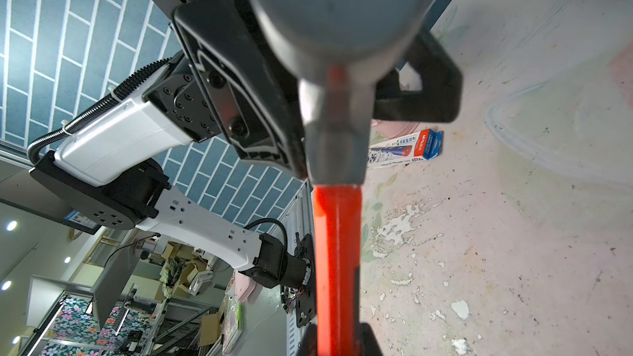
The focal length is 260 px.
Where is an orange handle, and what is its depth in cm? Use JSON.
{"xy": [342, 355], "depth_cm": 7.3}
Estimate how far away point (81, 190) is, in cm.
30.4
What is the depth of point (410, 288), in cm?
36.3
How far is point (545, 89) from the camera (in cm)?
31.2
